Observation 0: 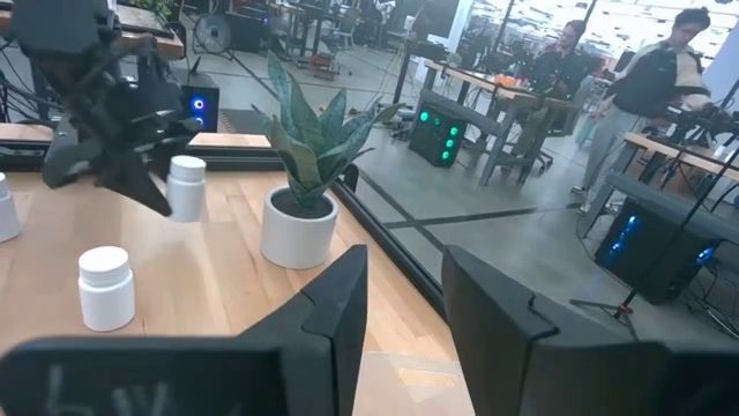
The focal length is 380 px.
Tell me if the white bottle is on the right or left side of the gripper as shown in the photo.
left

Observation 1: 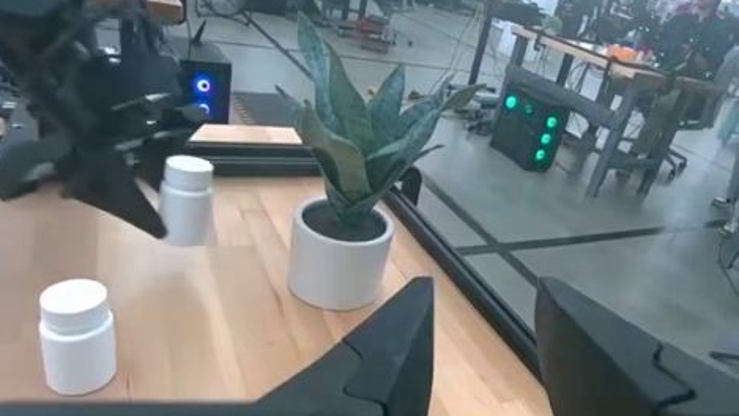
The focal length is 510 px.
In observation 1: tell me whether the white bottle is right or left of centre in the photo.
left

